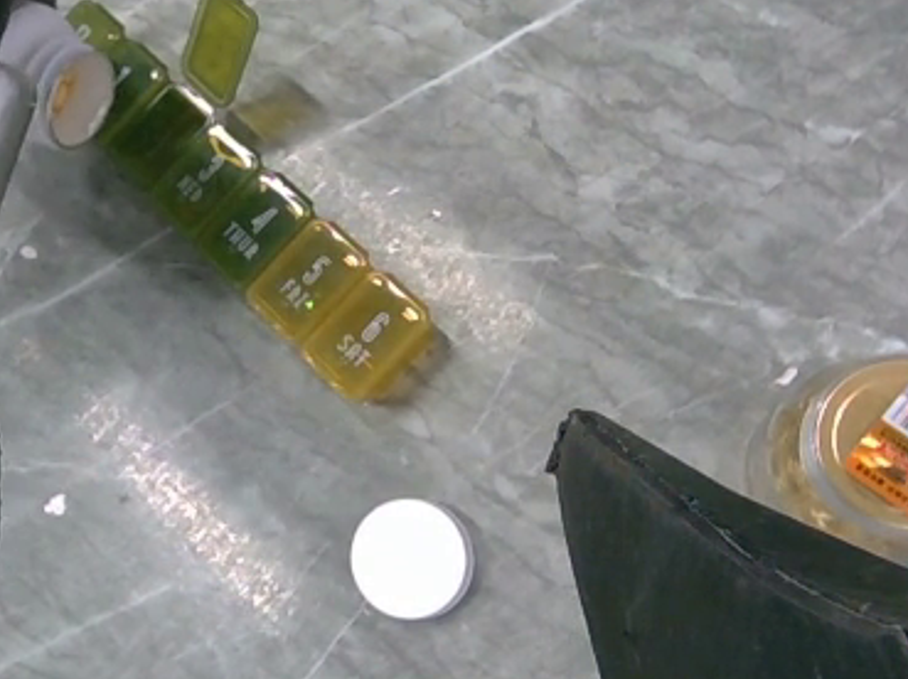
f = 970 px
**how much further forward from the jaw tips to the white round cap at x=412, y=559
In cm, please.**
6.0 centimeters.

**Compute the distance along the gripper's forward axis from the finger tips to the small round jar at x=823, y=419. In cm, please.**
4.0 centimeters.

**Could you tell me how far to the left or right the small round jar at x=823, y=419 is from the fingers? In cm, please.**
Right by 11.9 centimeters.

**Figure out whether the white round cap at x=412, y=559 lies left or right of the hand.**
Right.

